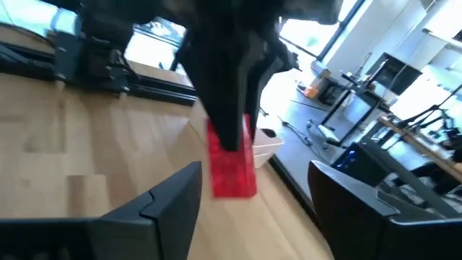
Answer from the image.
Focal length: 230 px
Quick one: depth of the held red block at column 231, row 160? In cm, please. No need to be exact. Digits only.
15
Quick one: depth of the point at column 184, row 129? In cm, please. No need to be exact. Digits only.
51
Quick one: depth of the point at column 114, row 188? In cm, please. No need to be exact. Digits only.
31
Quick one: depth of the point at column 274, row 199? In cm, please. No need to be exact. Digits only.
47
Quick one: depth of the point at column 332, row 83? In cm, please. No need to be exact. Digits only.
502
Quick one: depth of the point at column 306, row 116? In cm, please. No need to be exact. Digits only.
434
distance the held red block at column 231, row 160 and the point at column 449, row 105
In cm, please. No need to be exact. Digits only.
459
